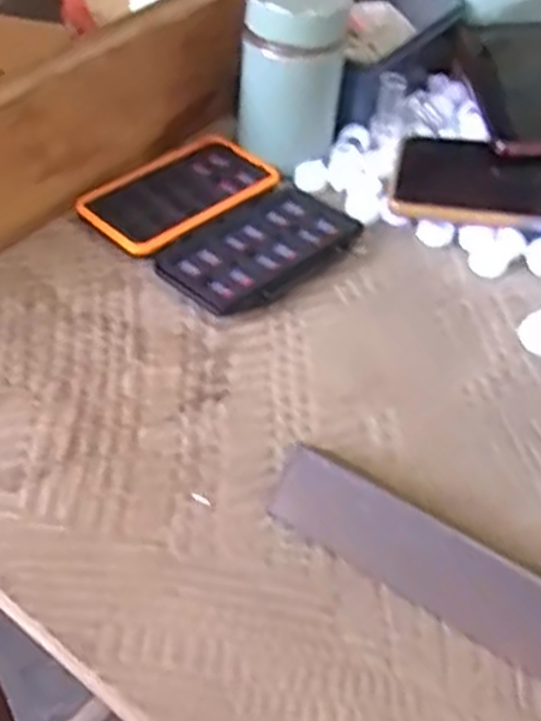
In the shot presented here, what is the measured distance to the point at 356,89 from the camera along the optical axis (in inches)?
24.19

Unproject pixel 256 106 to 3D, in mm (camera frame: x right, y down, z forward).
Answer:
(-10, -173, 598)

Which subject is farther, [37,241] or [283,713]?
[37,241]

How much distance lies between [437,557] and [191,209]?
11.24 inches

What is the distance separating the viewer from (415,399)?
1.554 feet

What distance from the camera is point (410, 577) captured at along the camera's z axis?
392 millimetres

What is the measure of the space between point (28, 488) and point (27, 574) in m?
0.048

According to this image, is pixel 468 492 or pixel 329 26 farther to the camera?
pixel 329 26

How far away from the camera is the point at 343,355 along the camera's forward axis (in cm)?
49.4

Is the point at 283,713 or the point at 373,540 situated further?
the point at 373,540

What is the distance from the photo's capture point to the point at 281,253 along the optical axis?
54.1 cm

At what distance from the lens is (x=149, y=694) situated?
0.351m

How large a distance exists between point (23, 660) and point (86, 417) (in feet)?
2.848

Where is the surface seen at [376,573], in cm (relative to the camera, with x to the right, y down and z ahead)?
(4.7, 9.5, 39.6)

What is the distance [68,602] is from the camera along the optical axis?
0.374 metres

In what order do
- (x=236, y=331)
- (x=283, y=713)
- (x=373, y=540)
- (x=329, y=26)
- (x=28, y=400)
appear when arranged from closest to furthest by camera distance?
(x=283, y=713)
(x=373, y=540)
(x=28, y=400)
(x=236, y=331)
(x=329, y=26)

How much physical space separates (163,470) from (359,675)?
0.134m

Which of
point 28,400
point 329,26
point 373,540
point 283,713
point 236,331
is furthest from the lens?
point 329,26

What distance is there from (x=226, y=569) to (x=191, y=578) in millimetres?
17

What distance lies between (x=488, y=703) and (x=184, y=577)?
0.135 meters

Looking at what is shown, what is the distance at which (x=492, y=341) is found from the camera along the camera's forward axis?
51.1 cm

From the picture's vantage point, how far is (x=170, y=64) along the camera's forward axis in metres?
0.586

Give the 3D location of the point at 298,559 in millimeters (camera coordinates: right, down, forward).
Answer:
(12, 90, 399)
